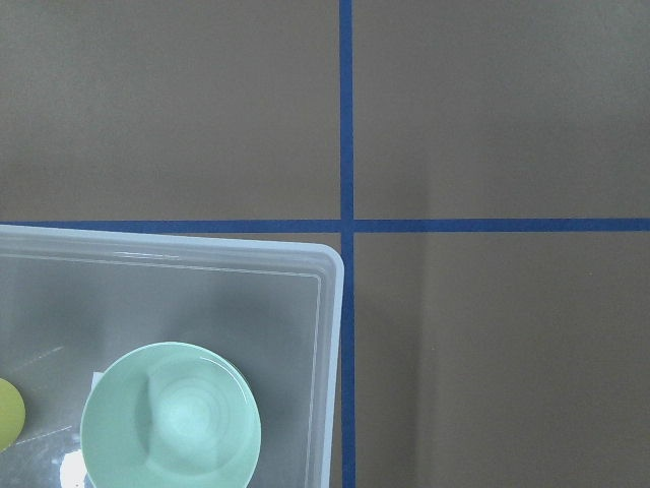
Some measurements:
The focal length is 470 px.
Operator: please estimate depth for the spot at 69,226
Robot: Its depth is about 368 mm.
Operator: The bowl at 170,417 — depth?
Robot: Maybe 354 mm.
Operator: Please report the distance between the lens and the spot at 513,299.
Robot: I'd estimate 354 mm.
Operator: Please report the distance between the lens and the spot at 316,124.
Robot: Depth: 367 mm.
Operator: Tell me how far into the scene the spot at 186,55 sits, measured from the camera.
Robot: I'd estimate 374 mm.
